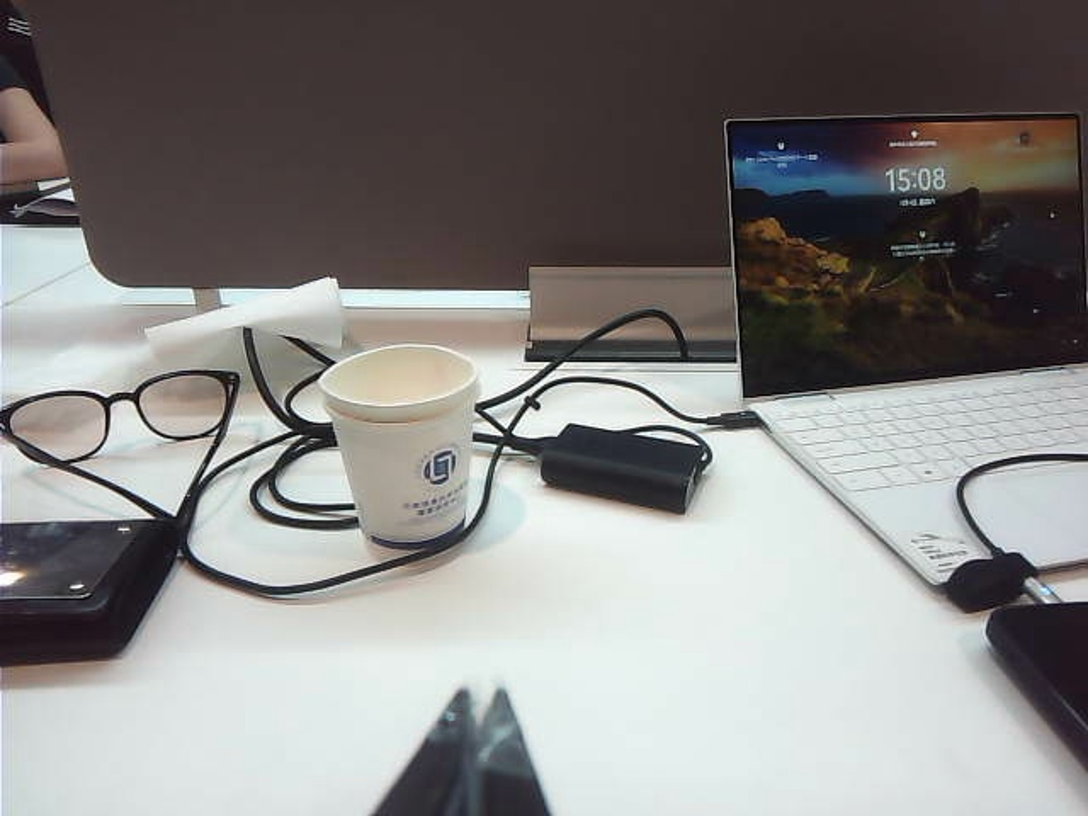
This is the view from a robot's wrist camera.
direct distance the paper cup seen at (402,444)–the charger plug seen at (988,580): 27.9 cm
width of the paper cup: 6.4 cm
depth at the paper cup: 35.5 cm
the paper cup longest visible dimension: 10.0 cm
